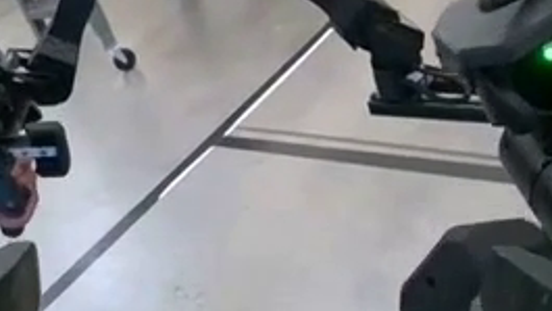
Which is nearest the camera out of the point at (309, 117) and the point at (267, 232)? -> point at (267, 232)
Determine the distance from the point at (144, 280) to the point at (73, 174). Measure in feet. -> 2.9
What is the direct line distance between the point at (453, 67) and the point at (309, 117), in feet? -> 7.4
